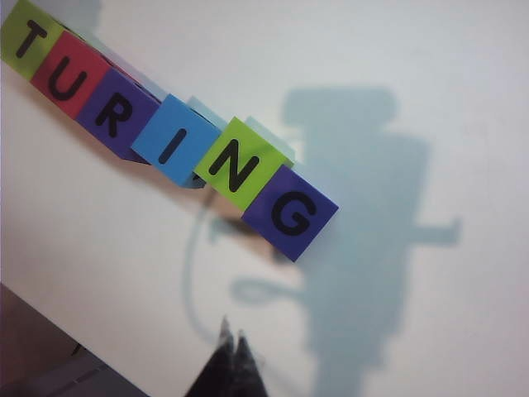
A hand reaching in from which edge of the photo is more likely to knock the light blue block at (177,136), right or left?
Answer:
Left.
Would lifting the light blue block at (177,136) straight up in the picture leave it on the left side of the image?
Answer:
Yes.
